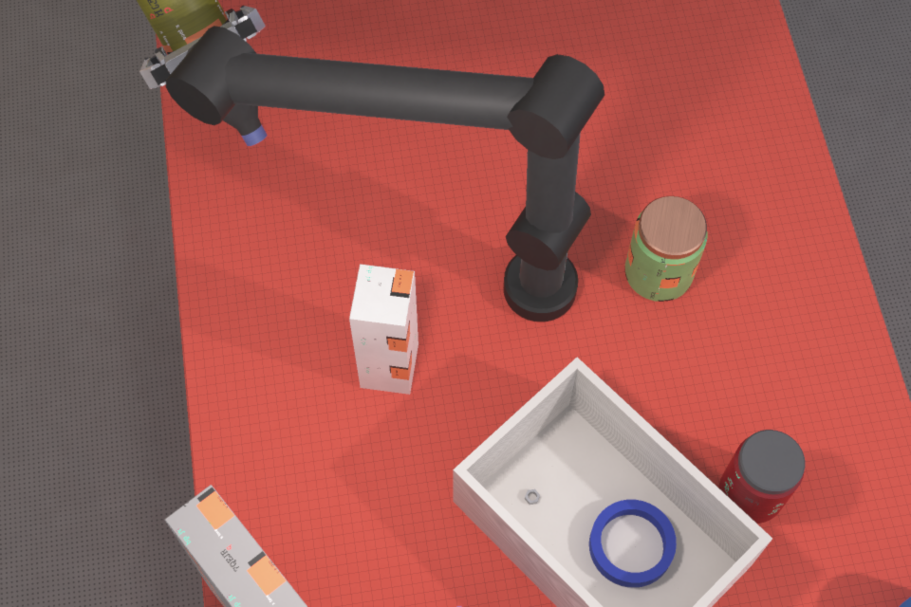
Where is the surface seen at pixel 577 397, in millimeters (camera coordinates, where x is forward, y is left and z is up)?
(1658, -148, -115)

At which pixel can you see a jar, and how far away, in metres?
[665, 248], 1.648 metres

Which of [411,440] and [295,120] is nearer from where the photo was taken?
[411,440]

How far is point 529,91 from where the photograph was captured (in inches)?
54.03

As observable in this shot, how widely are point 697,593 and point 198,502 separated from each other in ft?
1.997

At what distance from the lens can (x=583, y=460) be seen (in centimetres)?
166.6

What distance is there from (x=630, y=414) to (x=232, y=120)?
24.87 inches

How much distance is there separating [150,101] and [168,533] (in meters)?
0.951

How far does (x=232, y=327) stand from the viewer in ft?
5.722

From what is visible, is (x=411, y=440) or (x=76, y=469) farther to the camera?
(x=76, y=469)

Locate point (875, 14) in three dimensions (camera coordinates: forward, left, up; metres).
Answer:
(3.020, -0.928, 0.638)

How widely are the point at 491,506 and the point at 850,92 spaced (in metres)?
1.763

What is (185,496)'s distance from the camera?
2.541 m

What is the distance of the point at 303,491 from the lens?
165.1 centimetres

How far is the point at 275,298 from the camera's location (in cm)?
176.2

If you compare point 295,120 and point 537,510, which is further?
point 295,120

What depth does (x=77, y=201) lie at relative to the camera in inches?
110.62

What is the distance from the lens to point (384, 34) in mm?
1940
